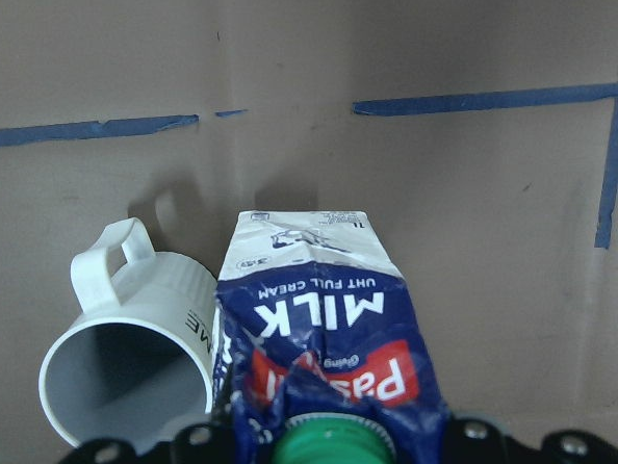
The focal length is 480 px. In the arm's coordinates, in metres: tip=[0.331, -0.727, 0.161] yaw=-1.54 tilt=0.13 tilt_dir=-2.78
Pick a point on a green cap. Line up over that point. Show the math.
Green cap: pixel (329, 446)
Spot straight below the gripper: (297, 251)
Gap right in the picture ≈ -0.004 m
Gap up in the picture ≈ 0.011 m, ignoring height (the point only appears below the landing spot because of the viewpoint)
Picture right, in the arm's axes = (cos(yaw), sin(yaw)) = (cos(-1.54), sin(-1.54)) = (0.031, -1.000)
Picture up, in the arm's axes = (-sin(yaw), cos(yaw)) = (1.000, 0.031)
Move = gap right × picture right + gap up × picture up = -0.004 × (0.031, -1.000) + 0.011 × (1.000, 0.031) = (0.011, 0.004) m
Target = tip + move = (0.331, -0.727) + (0.011, 0.004) = (0.342, -0.723) m
Distance to move = √(0.011² + 0.004²) = 0.012 m
Lined up before moving (within 0.02 m)? 0.012 < 0.02, so yes
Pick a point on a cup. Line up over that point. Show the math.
Cup: pixel (133, 364)
Spot straight below the gripper: (297, 251)
Gap right in the picture ≈ -0.105 m
Gap up in the picture ≈ -0.064 m
Picture right, in the arm's axes = (cos(yaw), sin(yaw)) = (cos(-1.54), sin(-1.54)) = (0.031, -1.000)
Picture up, in the arm's axes = (-sin(yaw), cos(yaw)) = (1.000, 0.031)
Move = gap right × picture right + gap up × picture up = -0.105 × (0.031, -1.000) + (-0.064) × (1.000, 0.031) = (-0.067, 0.103) m
Target = tip + move = (0.331, -0.727) + (-0.067, 0.103) = (0.264, -0.624) m
Distance to move = √((-0.067)² + 0.103²) = 0.123 m
Lined up before moving (within 0.02 m)? 0.123 ≥ 0.02, so no
